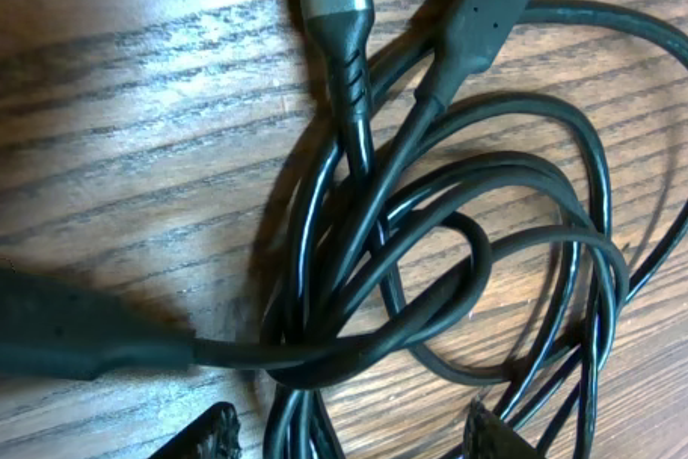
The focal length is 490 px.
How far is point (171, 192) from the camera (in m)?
0.085
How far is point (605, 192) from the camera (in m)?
0.141
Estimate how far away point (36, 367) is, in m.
0.077
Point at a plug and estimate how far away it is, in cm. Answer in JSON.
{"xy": [482, 15], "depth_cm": 9.3}
